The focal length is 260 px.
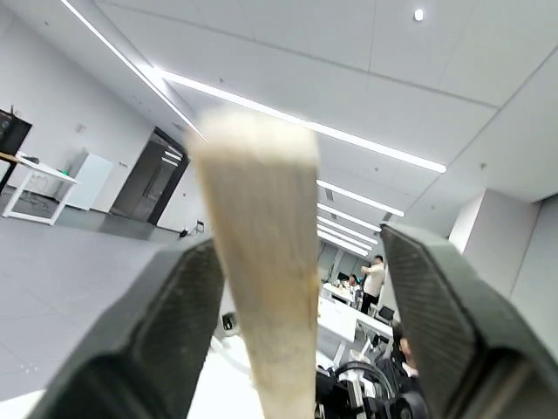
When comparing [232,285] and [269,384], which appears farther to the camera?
[269,384]

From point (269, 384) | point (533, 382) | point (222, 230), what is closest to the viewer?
point (533, 382)

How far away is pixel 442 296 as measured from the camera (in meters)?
0.06

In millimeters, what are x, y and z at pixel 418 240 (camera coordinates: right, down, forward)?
(36, 5, 73)

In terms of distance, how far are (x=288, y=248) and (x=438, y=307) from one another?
39 mm

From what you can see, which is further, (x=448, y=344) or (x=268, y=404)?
(x=268, y=404)

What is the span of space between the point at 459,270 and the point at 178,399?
0.08 meters

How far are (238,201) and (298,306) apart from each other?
0.136ft

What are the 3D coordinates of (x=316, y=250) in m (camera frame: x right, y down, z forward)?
(0.009, 0.009, 0.082)

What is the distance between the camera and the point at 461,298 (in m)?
0.06

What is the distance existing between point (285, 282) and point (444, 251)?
0.143ft

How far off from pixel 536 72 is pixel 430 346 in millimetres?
2429

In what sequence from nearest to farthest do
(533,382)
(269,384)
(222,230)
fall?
(533,382)
(222,230)
(269,384)

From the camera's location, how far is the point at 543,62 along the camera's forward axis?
5.147 feet

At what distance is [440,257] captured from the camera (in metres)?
0.07

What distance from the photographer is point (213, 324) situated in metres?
0.09

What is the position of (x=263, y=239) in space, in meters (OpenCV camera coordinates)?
(-0.006, 0.004, 0.068)

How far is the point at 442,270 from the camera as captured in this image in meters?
0.06

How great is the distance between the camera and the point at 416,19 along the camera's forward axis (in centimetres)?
166.3

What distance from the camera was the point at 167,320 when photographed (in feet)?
0.20

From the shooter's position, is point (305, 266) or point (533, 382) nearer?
point (533, 382)

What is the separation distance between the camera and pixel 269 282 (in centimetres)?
7.8

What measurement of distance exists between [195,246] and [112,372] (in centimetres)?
3.3
